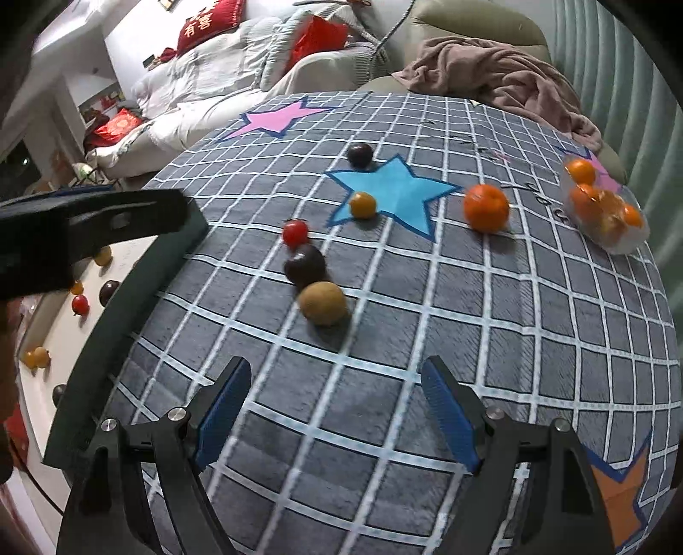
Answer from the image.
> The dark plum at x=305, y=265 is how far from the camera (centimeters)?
Estimated at 16.0cm.
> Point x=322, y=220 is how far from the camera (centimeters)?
Estimated at 20.9cm.
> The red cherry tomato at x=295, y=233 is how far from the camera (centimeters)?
Estimated at 18.6cm.
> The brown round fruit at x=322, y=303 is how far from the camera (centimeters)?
Estimated at 14.1cm.
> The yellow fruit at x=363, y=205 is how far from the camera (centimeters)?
Estimated at 19.4cm.
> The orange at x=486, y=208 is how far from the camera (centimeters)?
Estimated at 16.2cm.
